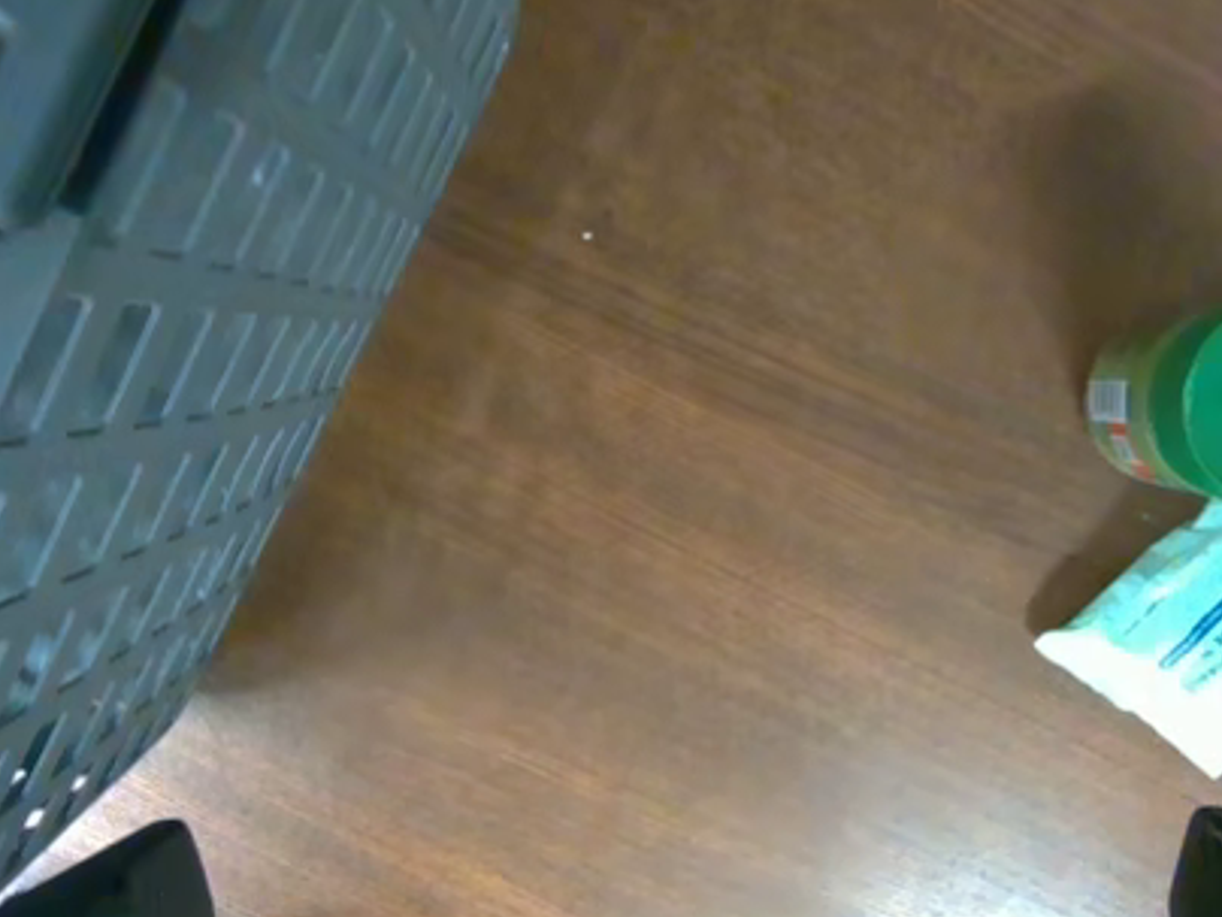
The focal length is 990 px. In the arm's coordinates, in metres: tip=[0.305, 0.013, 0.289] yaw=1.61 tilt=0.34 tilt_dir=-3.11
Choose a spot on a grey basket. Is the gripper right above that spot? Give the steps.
Grey basket: pixel (34, 431)
Going straight down, the gripper lands at: (696, 523)
Error right in the image ≈ -0.114 m
Error up in the image ≈ 0.039 m
Image right, in the arm's axes = (cos(yaw), sin(yaw)) = (cos(1.61), sin(1.61)) = (-0.039, 0.999)
Image up, in the arm's axes = (-sin(yaw), cos(yaw)) = (-0.999, -0.039)
Move = error right × image right + error up × image up = -0.114 × (-0.039, 0.999) + 0.039 × (-0.999, -0.039) = (-0.035, -0.115) m
Goal = tip + move = (0.305, 0.013) + (-0.035, -0.115) = (0.270, -0.102) m
Distance to move = √((-0.035)² + (-0.115)²) = 0.120 m
Lined up (within 0.02 m)? 0.120 ≥ 0.02, so no
